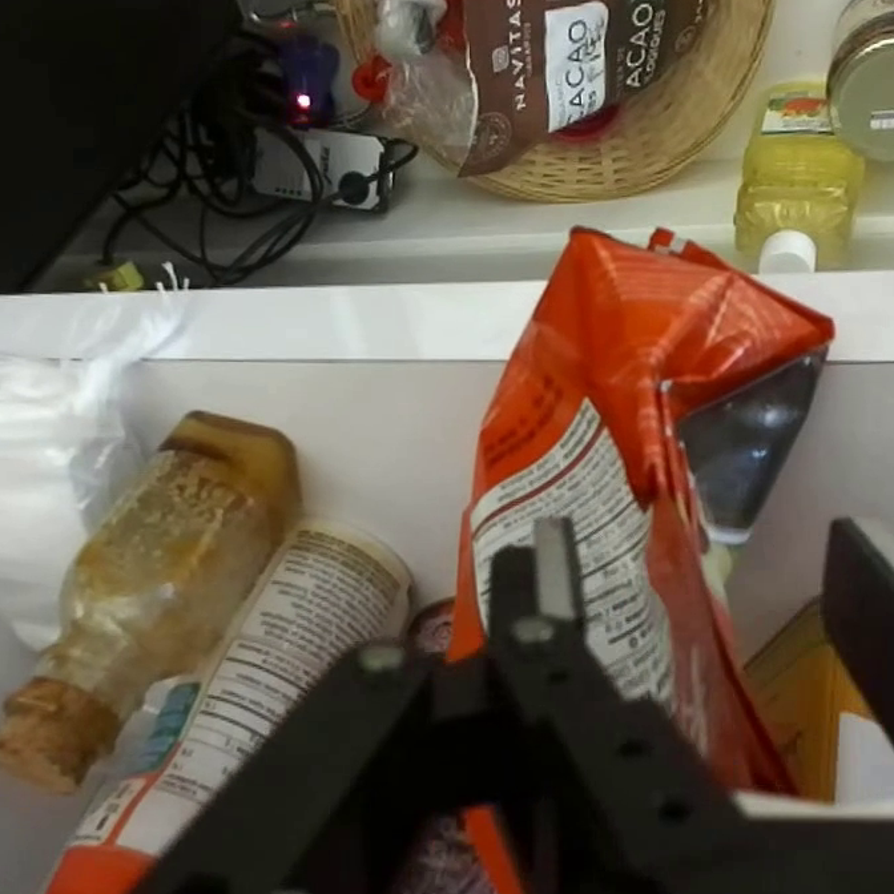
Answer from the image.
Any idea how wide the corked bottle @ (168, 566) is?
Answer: 4.6cm
